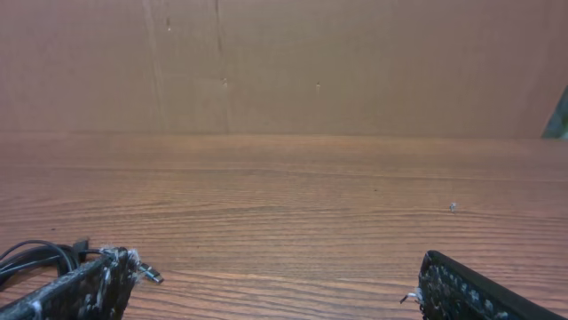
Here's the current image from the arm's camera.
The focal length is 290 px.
How far away does the spot at pixel (528, 136) sit from the point where this was shot?
(A) 111.1 cm
(B) 58.7 cm
Answer: (B) 58.7 cm
How far does the camera sit from the spot at pixel (112, 221)?
(A) 85.0 cm
(B) 39.0 cm
(C) 185.2 cm
Answer: (B) 39.0 cm
For the spot at pixel (470, 130) and the spot at pixel (541, 268), which is farther from the camera?
(A) the spot at pixel (541, 268)
(B) the spot at pixel (470, 130)
Answer: (B) the spot at pixel (470, 130)
Distance of the spot at pixel (331, 76) from the lens?
(A) 56.4 cm
(B) 39.9 cm
Answer: (A) 56.4 cm
How far is the spot at pixel (255, 112) from the spot at pixel (541, 268)?
(A) 82.1 cm
(B) 30.6 cm
(C) 50.1 cm
Answer: (C) 50.1 cm
Please tell me the depth of the spot at pixel (37, 301) as seen from the camera.
(A) 6.0 cm
(B) 2.0 cm
(C) 3.5 cm
Answer: (A) 6.0 cm
Estimate the distance between the camera and the spot at pixel (255, 112).
(A) 30.4 cm
(B) 7.5 cm
(C) 61.2 cm
(D) 15.1 cm
Answer: (C) 61.2 cm
Estimate the true distance between the spot at pixel (37, 301) and the spot at pixel (331, 76).
(A) 30.1 cm
(B) 56.0 cm
Answer: (B) 56.0 cm
